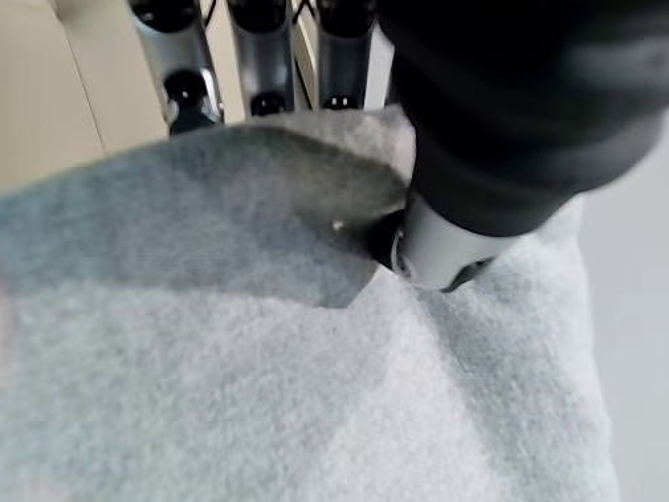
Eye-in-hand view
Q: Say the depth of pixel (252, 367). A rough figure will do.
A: Roughly 11 centimetres
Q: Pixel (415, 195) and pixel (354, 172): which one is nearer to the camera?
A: Pixel (415, 195)
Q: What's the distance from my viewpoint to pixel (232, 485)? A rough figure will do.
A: Roughly 10 centimetres
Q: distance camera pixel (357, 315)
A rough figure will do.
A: Roughly 13 centimetres
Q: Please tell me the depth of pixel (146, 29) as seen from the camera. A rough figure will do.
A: Roughly 10 centimetres
